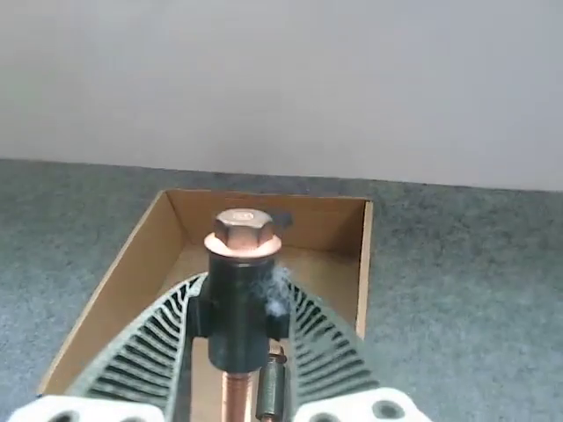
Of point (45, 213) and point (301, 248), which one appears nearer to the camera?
point (301, 248)

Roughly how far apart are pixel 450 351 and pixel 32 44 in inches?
19.95

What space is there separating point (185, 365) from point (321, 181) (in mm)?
372

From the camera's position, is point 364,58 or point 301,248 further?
point 301,248

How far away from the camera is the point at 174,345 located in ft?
0.305

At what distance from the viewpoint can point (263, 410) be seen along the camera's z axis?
26.7 cm

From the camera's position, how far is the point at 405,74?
0.344 metres

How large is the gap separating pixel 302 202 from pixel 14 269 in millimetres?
324

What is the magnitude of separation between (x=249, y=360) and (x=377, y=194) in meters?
0.328

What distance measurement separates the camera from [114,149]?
1.708ft

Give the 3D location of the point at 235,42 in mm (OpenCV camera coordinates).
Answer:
(-37, -148, 368)

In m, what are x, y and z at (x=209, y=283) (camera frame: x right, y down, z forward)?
(-0.019, 0.023, 0.114)

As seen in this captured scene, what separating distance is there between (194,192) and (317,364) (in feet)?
0.965

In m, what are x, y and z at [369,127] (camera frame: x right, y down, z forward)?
(0.092, -0.075, 0.389)

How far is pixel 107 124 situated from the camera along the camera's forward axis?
0.493 meters

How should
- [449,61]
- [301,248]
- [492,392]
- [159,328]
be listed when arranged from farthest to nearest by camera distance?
[301,248] > [449,61] > [492,392] > [159,328]

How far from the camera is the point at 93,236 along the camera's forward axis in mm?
448

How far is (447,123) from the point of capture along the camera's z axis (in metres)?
0.363

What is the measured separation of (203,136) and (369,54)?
208 mm

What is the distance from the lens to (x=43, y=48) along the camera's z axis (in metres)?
0.440

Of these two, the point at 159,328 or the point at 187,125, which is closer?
the point at 159,328

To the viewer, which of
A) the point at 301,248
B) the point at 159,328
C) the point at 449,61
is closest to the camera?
the point at 159,328

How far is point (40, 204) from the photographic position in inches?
20.01
